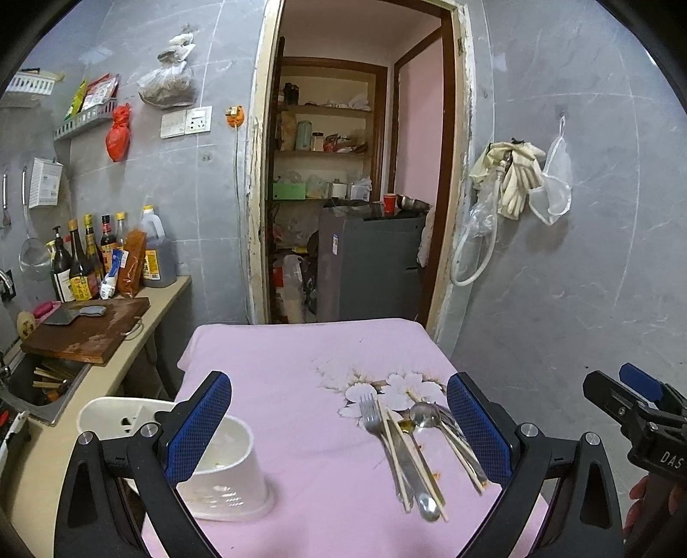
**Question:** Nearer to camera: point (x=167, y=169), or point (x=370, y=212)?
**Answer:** The nearer one is point (x=167, y=169).

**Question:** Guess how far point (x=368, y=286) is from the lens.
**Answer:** It's about 132.6 cm away.

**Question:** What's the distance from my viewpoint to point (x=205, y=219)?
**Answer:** Close to 71.4 cm.

